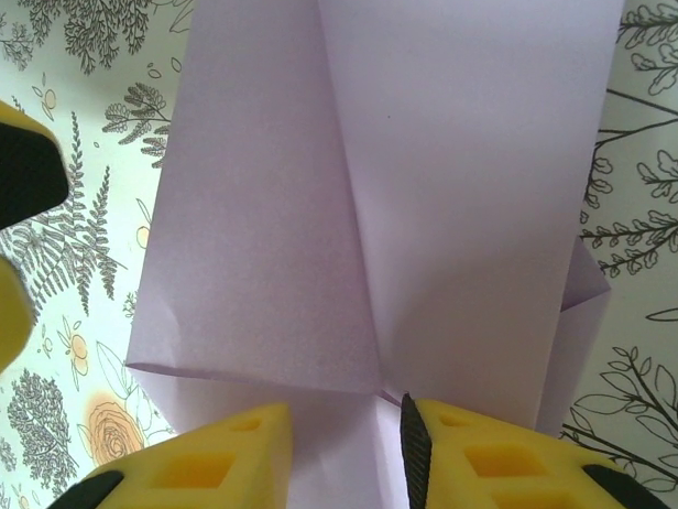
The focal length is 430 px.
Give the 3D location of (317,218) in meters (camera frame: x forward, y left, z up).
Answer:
(0.100, 0.005, 0.008)

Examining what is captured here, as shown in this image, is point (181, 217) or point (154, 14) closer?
point (181, 217)

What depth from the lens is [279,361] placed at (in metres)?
0.096

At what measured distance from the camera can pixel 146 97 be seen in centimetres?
14.2

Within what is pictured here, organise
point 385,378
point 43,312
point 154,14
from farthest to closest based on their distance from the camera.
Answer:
point 43,312
point 154,14
point 385,378

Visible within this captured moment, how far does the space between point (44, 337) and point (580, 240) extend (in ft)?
0.704

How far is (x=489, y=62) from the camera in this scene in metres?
0.084

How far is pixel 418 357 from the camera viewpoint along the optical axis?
9.9cm

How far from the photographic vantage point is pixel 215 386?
9.1cm

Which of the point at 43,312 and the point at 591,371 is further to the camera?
the point at 43,312

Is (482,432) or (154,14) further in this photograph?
(154,14)

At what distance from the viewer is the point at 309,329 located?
0.099 meters

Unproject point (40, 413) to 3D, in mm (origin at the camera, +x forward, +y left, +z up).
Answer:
(204, 142, -76)

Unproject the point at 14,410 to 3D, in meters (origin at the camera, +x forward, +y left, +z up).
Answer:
(0.216, 0.163, -0.078)

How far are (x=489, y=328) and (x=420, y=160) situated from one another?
3.9cm

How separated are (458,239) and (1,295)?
7.8 cm

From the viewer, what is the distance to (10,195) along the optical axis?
92mm

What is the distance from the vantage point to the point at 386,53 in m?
0.096

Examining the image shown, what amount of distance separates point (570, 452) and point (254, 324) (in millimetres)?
63

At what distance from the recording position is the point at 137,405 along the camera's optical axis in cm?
16.5

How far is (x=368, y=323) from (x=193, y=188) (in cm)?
5.1

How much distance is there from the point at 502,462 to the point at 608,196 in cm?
5.3

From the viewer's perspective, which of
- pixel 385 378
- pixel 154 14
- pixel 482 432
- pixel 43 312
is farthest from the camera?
pixel 43 312
